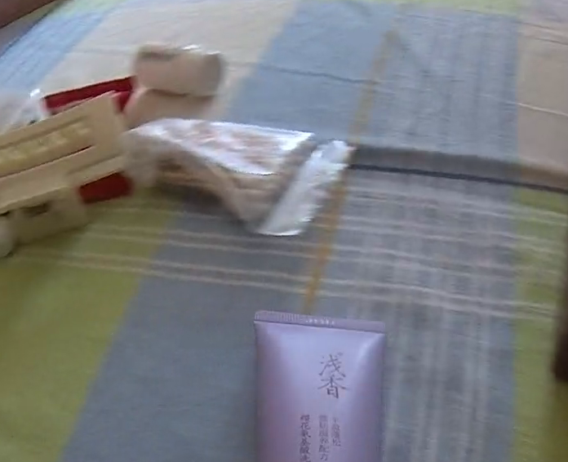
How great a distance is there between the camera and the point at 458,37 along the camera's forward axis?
346 mm

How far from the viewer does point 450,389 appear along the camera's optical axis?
187mm

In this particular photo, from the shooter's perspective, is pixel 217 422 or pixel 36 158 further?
pixel 36 158

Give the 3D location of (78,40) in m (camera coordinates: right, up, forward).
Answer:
(-0.144, 0.142, 0.408)

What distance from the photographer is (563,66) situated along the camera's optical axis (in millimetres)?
319

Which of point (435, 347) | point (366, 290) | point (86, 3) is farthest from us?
point (86, 3)

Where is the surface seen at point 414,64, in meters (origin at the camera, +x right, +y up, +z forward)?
(0.070, 0.094, 0.327)

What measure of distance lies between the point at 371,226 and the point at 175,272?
0.080 metres

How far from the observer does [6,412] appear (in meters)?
0.201

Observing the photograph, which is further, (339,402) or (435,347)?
(435,347)

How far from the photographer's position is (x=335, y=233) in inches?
9.60

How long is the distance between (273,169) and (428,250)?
7.1 centimetres

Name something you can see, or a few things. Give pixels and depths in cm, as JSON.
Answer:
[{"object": "lavender tube", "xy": [319, 441], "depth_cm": 12.5}]

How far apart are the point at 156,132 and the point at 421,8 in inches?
8.27

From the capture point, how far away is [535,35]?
34.5 centimetres

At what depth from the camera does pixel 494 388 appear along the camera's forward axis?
0.185 meters

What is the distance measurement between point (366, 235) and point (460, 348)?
63 millimetres

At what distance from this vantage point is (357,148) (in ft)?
0.914
